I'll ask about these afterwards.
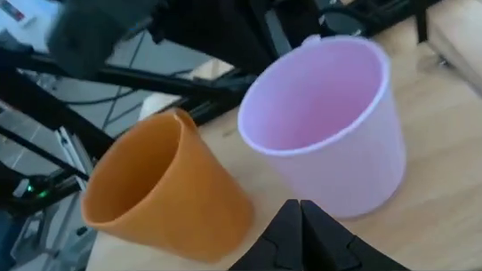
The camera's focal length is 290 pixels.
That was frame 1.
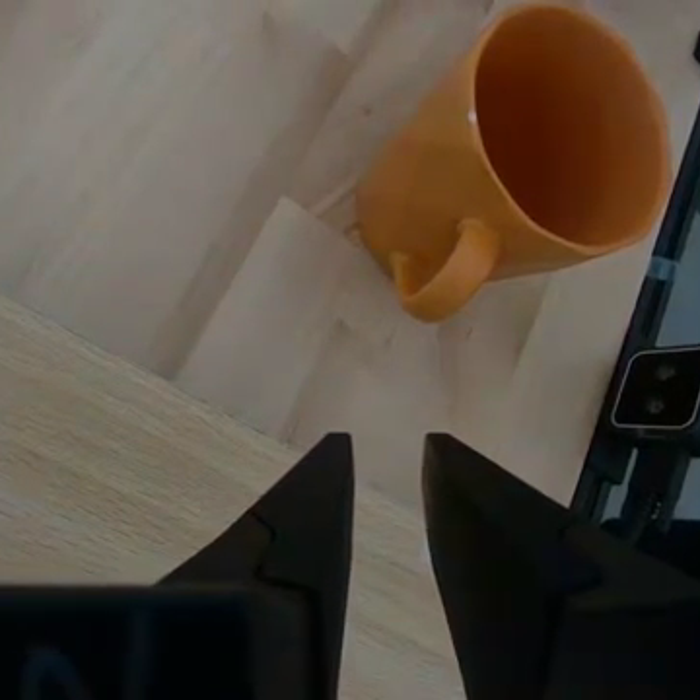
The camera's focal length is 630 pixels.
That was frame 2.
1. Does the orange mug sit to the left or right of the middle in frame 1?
Left
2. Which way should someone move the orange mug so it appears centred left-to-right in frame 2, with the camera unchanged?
Left
